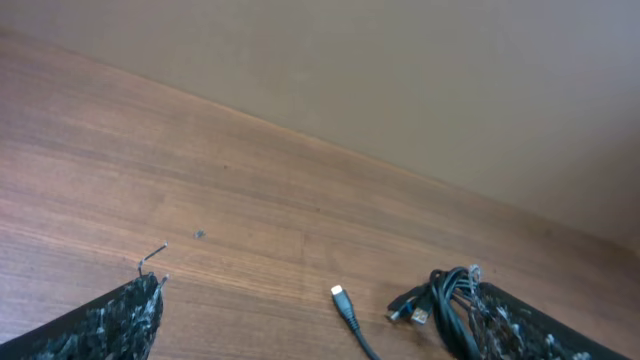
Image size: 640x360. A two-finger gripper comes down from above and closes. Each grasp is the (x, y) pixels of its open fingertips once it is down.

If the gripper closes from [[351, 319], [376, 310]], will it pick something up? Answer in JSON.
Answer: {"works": false, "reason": "finger_hits_object"}

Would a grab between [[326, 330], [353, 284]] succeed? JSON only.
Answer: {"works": true}

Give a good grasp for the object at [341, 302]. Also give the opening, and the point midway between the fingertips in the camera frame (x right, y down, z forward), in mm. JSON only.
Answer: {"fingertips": [[329, 313], [357, 306]], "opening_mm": 36, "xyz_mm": [23, 127, 318]}

